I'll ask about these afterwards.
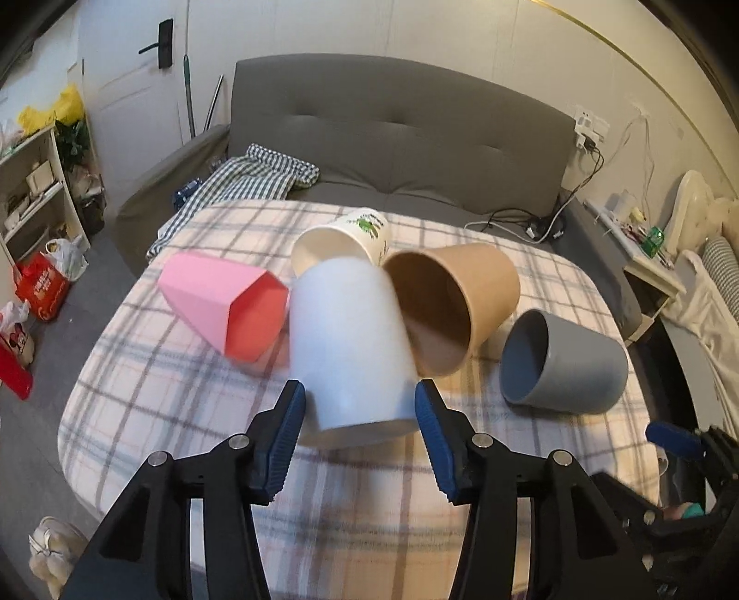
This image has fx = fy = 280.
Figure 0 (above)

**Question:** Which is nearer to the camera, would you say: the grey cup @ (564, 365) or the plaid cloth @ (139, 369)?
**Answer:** The grey cup.

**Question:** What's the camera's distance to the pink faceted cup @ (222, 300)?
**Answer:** 15.4 centimetres.

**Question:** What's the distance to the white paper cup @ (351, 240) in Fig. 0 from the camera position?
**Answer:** 19.8 centimetres.

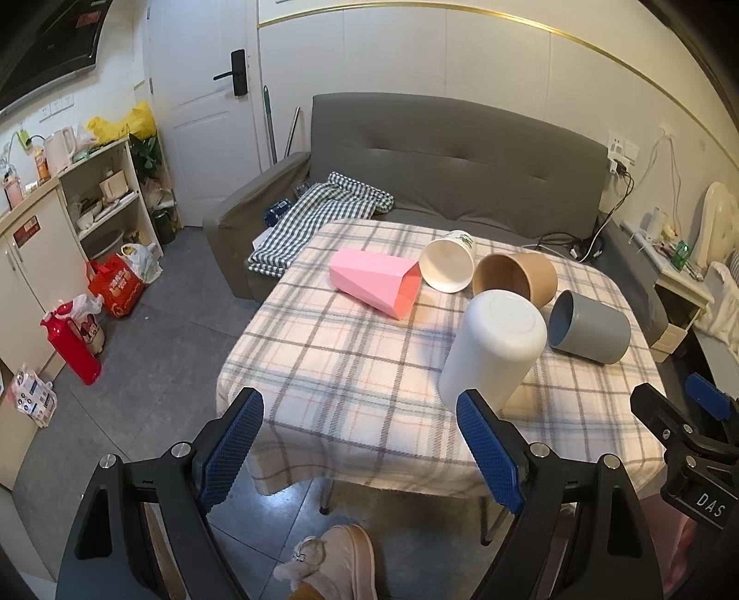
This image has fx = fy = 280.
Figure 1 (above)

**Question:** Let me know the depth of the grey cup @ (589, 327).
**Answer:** 23.7 centimetres.

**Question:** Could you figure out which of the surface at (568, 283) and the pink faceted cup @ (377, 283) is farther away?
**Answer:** The surface at (568, 283).

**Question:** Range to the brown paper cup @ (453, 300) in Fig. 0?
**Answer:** 23.4 centimetres.

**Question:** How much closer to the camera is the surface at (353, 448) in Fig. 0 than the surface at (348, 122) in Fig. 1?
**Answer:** 72.4 centimetres.

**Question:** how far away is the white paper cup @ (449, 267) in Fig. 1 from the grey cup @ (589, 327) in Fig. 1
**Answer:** 19.0 centimetres.

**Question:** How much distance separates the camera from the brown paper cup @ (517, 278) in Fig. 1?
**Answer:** 31.0 centimetres.

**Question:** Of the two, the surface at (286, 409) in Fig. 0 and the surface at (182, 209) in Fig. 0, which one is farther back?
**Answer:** The surface at (182, 209) in Fig. 0.

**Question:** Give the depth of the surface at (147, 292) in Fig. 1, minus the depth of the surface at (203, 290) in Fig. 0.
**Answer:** 103.2 centimetres.

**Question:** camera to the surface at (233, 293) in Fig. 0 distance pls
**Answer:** 15.7 centimetres.

